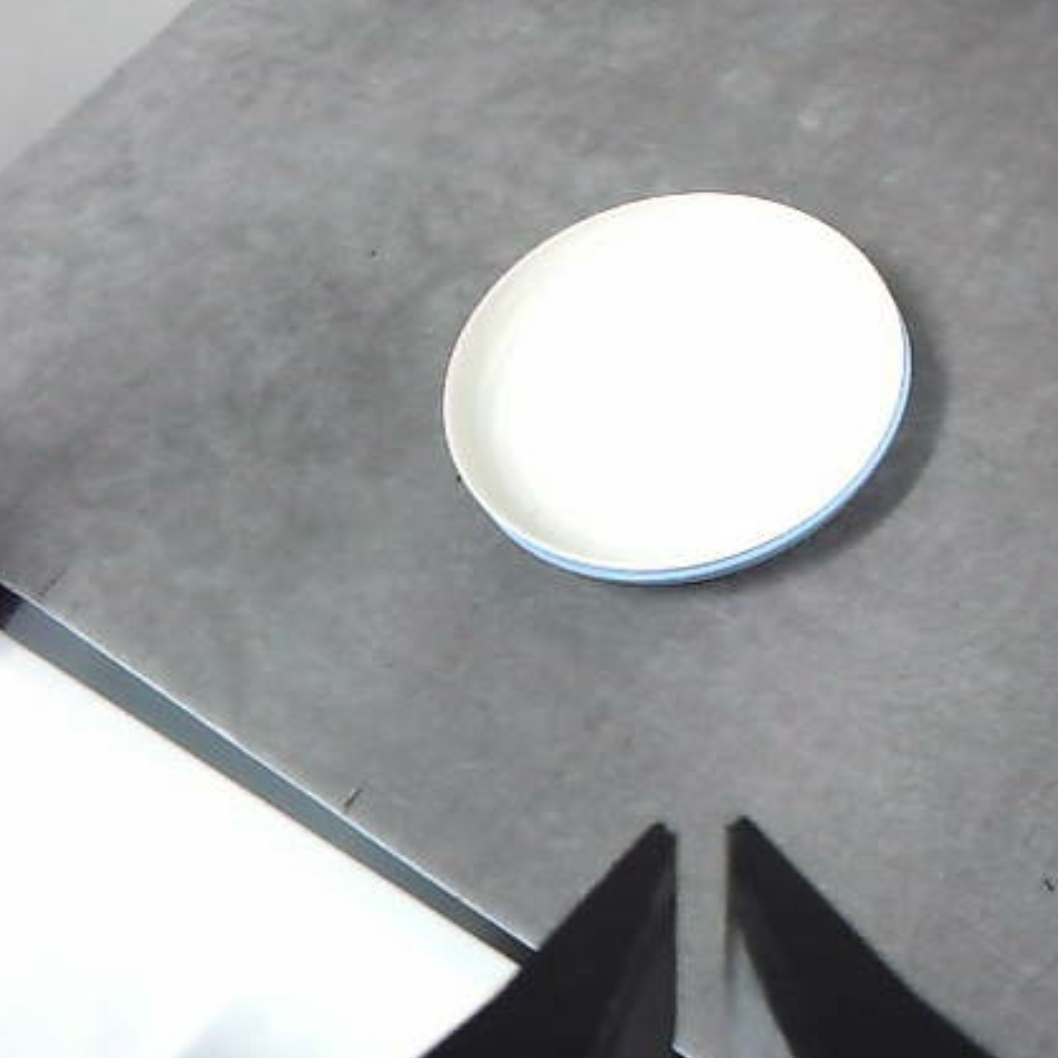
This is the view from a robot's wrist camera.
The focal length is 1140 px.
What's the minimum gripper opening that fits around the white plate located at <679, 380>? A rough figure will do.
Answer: 198 mm
